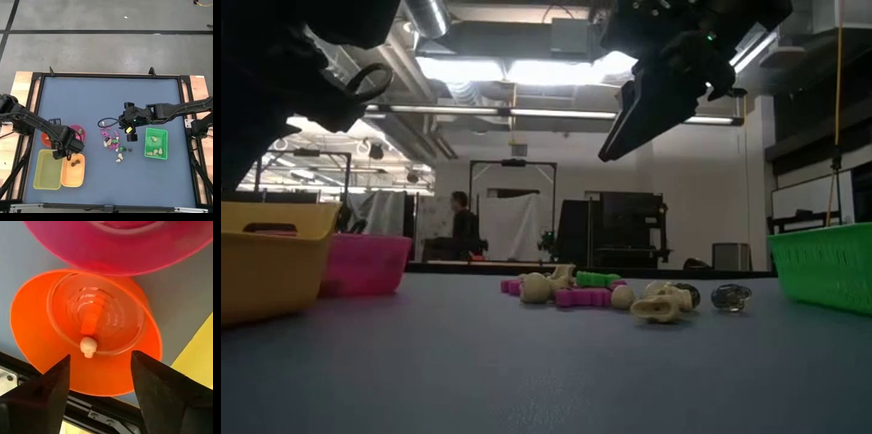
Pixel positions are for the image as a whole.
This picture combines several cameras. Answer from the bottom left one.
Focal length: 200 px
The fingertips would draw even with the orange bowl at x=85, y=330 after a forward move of 8.7 cm.
